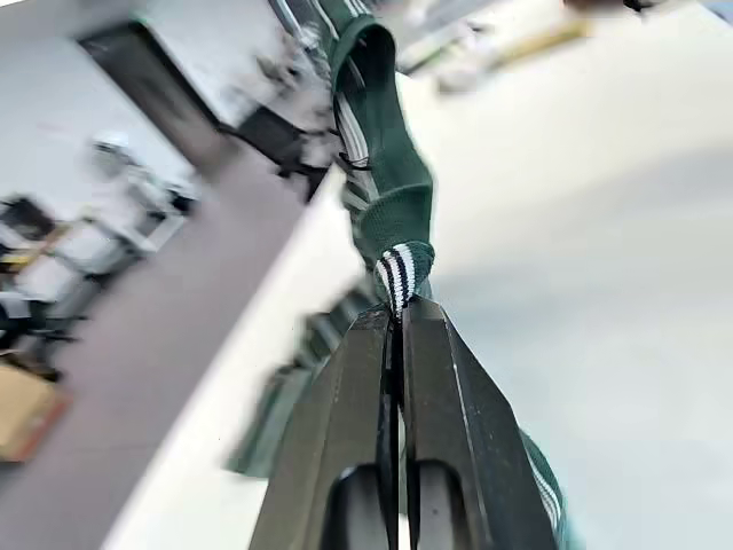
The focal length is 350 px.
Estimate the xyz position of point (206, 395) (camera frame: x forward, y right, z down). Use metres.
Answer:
(0.506, -0.252, 0.147)

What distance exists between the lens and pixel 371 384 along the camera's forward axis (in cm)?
6.2

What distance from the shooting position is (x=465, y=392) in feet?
0.196

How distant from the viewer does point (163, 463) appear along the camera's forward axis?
0.453 metres

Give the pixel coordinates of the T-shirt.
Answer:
(385, 195)

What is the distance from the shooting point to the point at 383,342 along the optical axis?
0.234 feet

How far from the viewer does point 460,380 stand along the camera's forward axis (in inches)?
2.42

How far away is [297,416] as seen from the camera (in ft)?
0.201

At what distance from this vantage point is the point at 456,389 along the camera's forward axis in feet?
0.197

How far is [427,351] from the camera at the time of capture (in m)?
0.067
